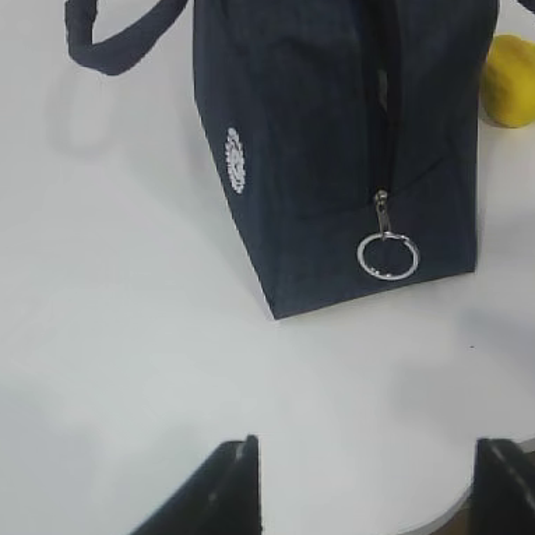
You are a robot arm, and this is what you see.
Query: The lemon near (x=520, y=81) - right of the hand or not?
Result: Yep
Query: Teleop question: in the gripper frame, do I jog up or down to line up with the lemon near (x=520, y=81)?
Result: Up
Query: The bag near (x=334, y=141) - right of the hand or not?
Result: Nope
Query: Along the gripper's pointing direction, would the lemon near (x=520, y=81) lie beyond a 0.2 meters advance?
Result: Yep
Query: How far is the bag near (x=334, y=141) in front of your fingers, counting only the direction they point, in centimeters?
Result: 18.7 centimeters
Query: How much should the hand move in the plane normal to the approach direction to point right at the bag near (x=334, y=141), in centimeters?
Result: 1.4 centimeters to the left / 4.0 centimeters up
